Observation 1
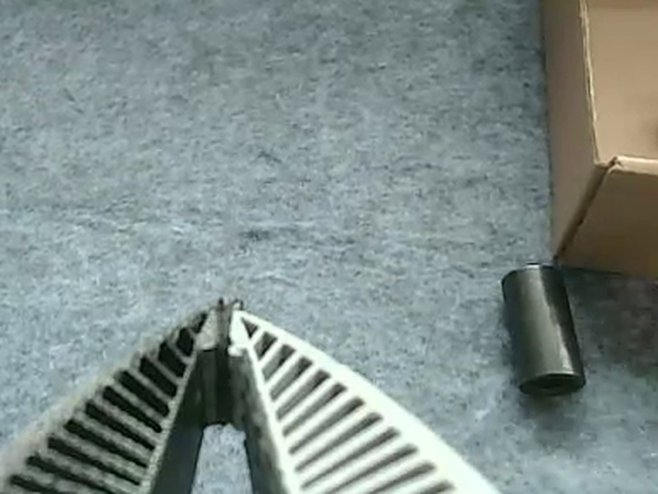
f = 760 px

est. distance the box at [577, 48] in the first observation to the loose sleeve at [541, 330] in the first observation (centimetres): 8.7
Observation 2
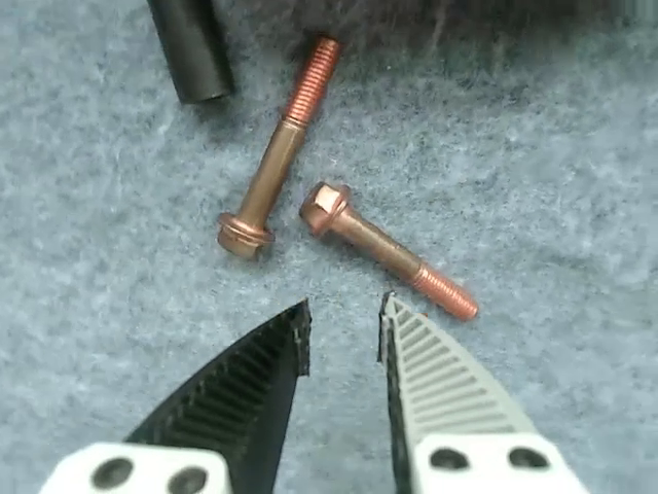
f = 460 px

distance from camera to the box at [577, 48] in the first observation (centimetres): 23.8
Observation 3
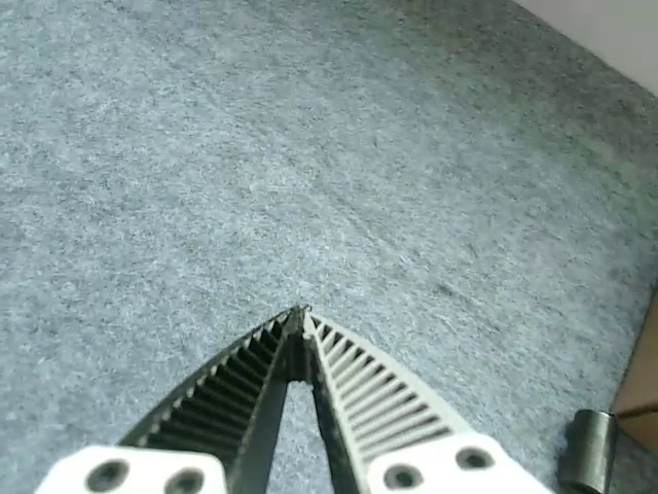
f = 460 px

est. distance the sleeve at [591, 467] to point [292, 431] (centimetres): 12.4
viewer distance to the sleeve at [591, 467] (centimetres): 19.1
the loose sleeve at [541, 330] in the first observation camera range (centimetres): 22.0
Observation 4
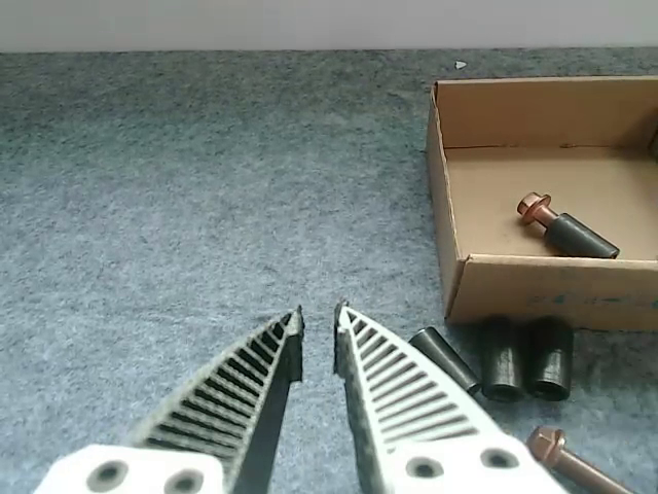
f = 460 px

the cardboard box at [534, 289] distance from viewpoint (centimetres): 20.7
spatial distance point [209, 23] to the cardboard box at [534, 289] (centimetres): 38.4
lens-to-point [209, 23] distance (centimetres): 43.7
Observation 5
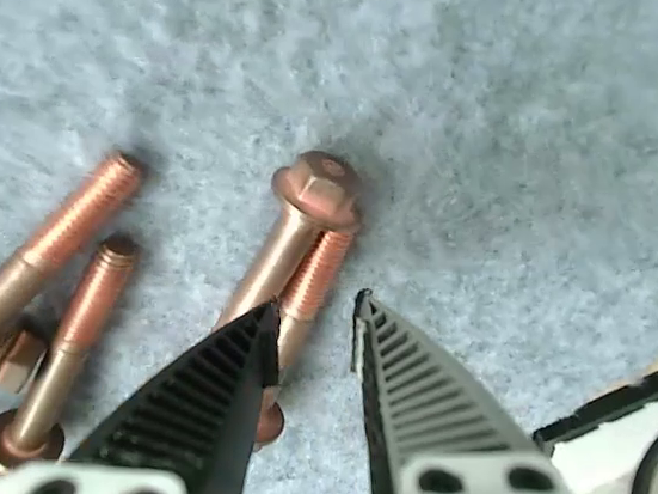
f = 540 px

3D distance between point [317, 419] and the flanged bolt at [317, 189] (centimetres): 8.4
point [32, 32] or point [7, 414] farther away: point [7, 414]
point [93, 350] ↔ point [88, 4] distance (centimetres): 8.7
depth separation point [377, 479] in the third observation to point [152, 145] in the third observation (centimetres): 17.1
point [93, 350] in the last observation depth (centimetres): 14.2
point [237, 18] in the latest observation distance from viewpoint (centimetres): 10.3
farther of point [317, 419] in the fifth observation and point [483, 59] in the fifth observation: point [317, 419] in the fifth observation
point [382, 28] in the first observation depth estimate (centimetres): 30.8
